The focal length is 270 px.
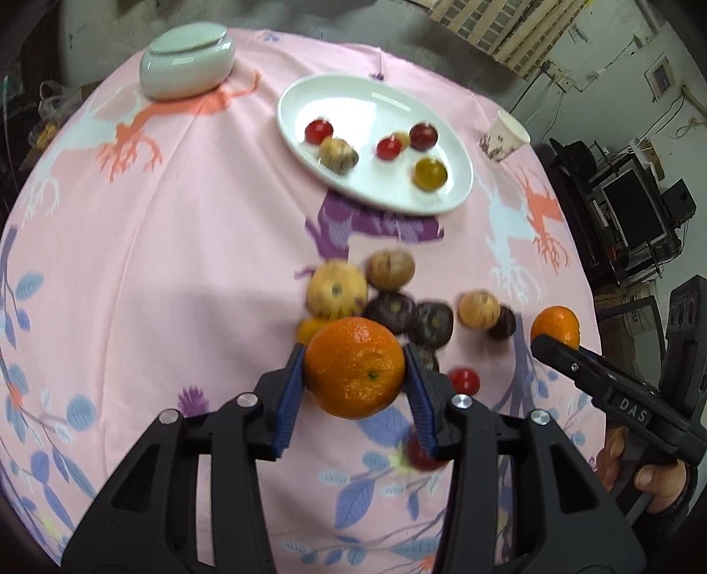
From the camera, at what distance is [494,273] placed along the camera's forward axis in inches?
11.97

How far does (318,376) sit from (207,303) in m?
0.132

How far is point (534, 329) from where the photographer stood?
0.166m

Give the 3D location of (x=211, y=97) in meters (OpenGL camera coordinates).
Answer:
(-0.185, 0.239, -0.258)

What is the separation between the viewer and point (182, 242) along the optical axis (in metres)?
0.193

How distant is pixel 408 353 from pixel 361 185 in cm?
20.9

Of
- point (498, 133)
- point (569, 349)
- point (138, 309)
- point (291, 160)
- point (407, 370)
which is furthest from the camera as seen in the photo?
point (498, 133)

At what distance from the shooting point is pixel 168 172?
0.673 ft

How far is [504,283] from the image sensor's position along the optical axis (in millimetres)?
304

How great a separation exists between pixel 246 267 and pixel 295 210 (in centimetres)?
6.6

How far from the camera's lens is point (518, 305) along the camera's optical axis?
30.1 cm

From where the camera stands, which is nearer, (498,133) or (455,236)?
(455,236)

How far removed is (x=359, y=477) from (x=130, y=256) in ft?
0.854

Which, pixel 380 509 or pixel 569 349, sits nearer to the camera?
pixel 569 349

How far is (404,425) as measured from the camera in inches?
8.08

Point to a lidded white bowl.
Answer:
(188,60)

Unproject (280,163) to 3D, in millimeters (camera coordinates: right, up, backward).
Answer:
(-74, 120, -252)

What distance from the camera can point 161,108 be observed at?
22.7 cm
